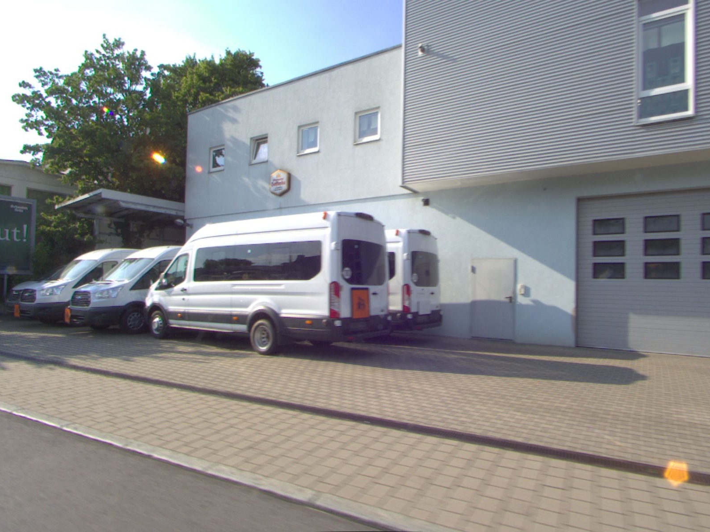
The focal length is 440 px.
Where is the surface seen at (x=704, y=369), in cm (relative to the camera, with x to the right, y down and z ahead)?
(642, 182, 777)

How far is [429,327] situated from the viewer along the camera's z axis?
34.0 feet

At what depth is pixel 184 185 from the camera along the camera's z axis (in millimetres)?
21936

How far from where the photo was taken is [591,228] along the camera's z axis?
1033 cm

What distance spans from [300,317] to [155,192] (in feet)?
55.7

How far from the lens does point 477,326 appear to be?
453 inches

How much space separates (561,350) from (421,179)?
5.34 metres

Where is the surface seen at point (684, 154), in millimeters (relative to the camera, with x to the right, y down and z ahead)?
(6567, -2140, 8545)

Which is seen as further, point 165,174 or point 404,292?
point 165,174

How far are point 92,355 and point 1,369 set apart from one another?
1.45 m

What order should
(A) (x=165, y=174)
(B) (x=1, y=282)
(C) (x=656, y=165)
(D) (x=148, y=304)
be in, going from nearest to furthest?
(C) (x=656, y=165) < (D) (x=148, y=304) < (B) (x=1, y=282) < (A) (x=165, y=174)

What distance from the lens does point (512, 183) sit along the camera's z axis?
11.2 metres

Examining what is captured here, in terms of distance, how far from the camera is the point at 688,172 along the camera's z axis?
359 inches

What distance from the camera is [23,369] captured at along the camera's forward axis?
7.21 metres

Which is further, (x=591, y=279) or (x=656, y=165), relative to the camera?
(x=591, y=279)

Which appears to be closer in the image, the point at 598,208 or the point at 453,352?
the point at 453,352

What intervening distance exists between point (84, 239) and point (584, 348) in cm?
1827

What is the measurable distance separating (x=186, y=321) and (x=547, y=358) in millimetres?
7952

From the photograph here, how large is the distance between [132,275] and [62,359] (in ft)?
13.8

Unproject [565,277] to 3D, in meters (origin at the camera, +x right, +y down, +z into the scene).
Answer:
(5.08, 0.28, 10.38)

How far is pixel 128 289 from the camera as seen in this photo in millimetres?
11604

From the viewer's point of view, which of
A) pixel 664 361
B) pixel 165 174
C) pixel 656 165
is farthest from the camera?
pixel 165 174

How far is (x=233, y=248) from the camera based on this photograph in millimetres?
9338
